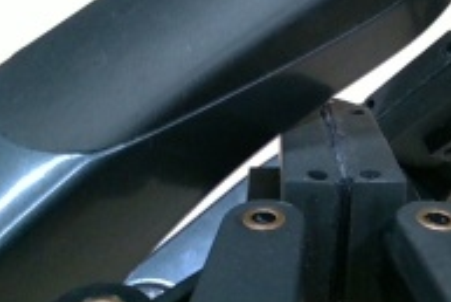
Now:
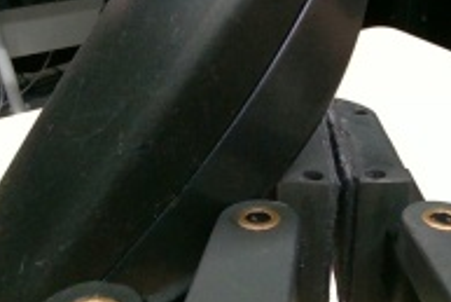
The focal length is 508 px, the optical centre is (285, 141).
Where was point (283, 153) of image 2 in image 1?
moved
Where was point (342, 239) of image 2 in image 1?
on the gripper
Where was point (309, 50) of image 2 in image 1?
moved
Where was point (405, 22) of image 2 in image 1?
out of view
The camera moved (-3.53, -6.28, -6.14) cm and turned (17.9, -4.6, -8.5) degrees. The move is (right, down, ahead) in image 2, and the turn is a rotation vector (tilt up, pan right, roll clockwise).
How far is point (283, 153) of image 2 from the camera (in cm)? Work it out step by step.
Same point in image 1: it moved, so can't triangulate
Estimated depth: about 8.7 cm
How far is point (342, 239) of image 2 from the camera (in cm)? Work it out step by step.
Same point in image 1: it moves with the camera, so can't triangulate
Estimated depth: about 9.0 cm
